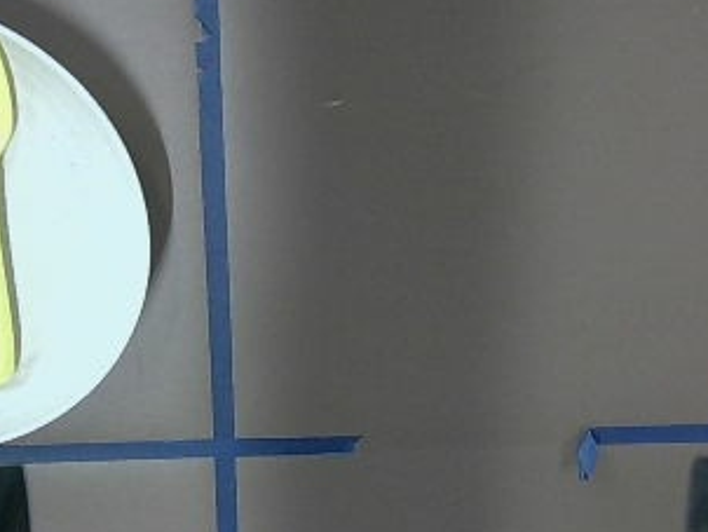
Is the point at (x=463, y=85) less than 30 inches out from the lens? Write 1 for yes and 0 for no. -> 1
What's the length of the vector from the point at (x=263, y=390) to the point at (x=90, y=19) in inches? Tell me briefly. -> The distance separating the point at (x=263, y=390) and the point at (x=90, y=19) is roughly 7 inches.
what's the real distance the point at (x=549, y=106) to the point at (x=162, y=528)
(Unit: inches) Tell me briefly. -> The point at (x=549, y=106) and the point at (x=162, y=528) sit about 10 inches from each other.
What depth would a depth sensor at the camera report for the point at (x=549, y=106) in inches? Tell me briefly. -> Looking through the camera, the point at (x=549, y=106) is about 18 inches away.
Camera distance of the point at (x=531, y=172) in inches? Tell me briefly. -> In camera coordinates, the point at (x=531, y=172) has a depth of 18 inches.
